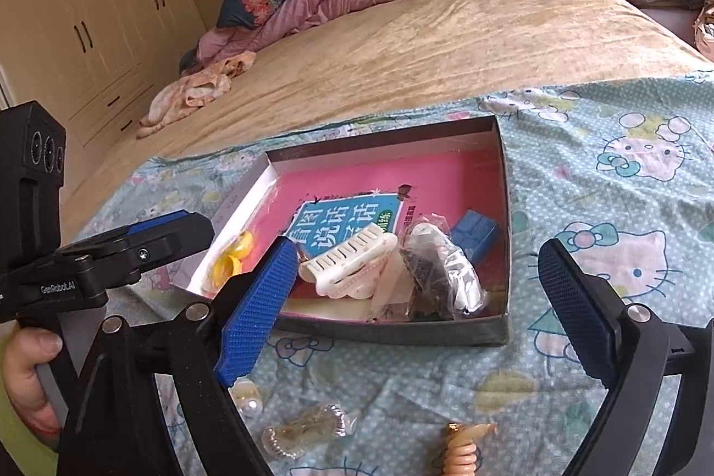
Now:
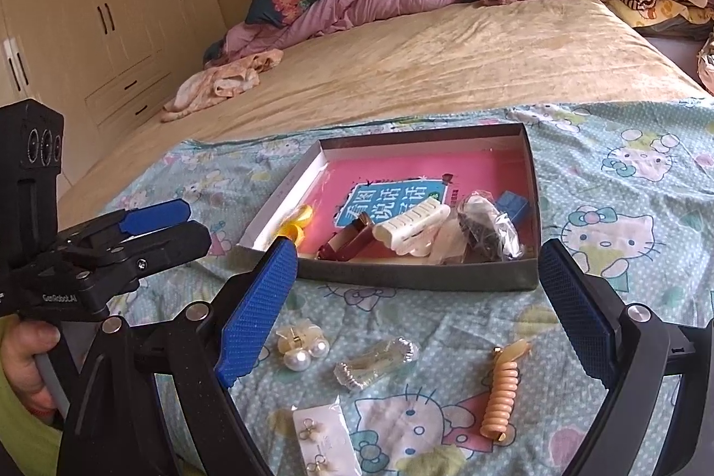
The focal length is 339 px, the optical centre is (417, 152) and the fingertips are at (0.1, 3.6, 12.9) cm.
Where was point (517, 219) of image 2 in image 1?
[481, 251]
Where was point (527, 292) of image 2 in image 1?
[495, 349]
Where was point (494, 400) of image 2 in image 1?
out of view
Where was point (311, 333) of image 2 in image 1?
[241, 389]
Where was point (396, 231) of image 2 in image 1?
[323, 273]
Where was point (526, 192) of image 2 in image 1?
[497, 209]
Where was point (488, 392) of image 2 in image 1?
out of view
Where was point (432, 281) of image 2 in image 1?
[373, 333]
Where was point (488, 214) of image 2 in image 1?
[438, 250]
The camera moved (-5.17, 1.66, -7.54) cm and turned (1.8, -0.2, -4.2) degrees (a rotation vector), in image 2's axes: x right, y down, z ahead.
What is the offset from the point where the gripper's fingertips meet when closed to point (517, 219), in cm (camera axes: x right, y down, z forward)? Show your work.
Match in image 1: (481, 251)
Lens distortion: small
Without the rotation = (481, 251) rotated by (-1.8, 0.2, 4.2) degrees = (475, 267)
Shift in y = 267 − 219 = 48 px
Pixels from centre = 267 − 152 = 115 px
Depth = (focal length × move down − pixels from centre × move ahead) / shift = (339 × 1.66 − 115 × (-7.54)) / 48 = (562.74 − (-867.1)) / 48 = 1429.84 / 48 = 29.8 cm
Right of the camera ≈ 9.2 cm
Down from the camera ≈ 6.1 cm
Offset = (right, down, depth) − fingertips = (9.2, 6.1, 29.8) − (0.1, 3.6, 12.9) = (9.1, 2.5, 16.9) cm
Between the fingers? no
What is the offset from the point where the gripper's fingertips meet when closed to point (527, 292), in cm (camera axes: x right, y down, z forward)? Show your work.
Match in image 1: (495, 349)
Lens distortion: too large to triangulate
Estimated depth ≈ 25.3 cm
Right of the camera ≈ 9.2 cm
Down from the camera ≈ 11.6 cm
Offset = (right, down, depth) − fingertips = (9.2, 11.6, 25.3) − (0.1, 3.6, 12.9) = (9.1, 8.0, 12.4) cm
Between the fingers? no
